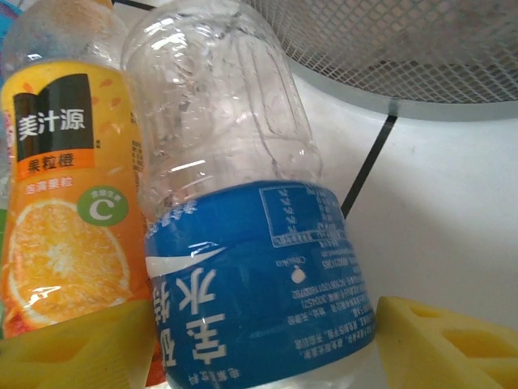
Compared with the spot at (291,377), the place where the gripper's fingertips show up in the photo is higher.
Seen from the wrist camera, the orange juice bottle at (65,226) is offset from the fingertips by 65mm to the left.
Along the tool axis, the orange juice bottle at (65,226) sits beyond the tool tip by 20mm.
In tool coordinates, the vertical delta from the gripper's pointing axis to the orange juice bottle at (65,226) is 18mm up.
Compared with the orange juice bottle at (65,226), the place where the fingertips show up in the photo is lower.
